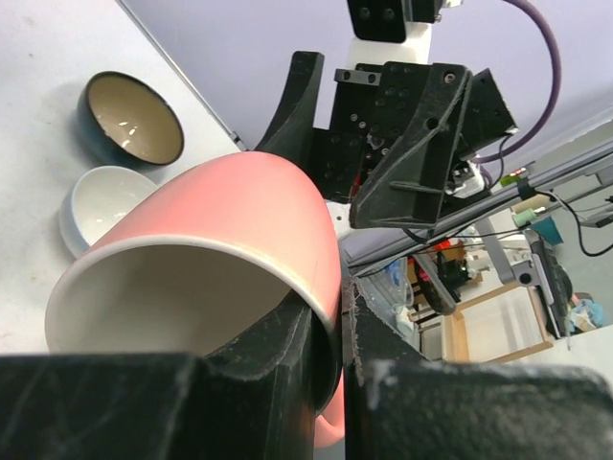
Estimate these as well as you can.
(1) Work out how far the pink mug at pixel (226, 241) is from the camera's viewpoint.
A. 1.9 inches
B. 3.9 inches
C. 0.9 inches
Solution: B
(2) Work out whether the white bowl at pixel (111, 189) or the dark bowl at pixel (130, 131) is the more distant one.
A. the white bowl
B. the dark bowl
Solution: B
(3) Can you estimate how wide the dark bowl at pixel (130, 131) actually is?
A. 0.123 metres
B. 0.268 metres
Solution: A
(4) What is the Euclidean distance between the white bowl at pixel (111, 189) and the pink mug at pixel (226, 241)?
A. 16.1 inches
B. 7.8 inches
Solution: A
